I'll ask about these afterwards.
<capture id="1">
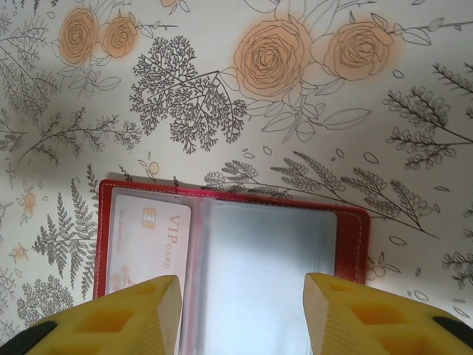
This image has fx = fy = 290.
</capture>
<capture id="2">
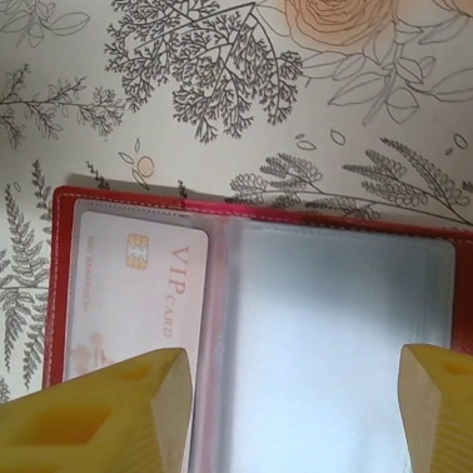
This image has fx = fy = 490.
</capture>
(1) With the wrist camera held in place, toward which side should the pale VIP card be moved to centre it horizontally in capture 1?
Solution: Right
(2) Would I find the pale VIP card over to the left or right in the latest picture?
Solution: Left
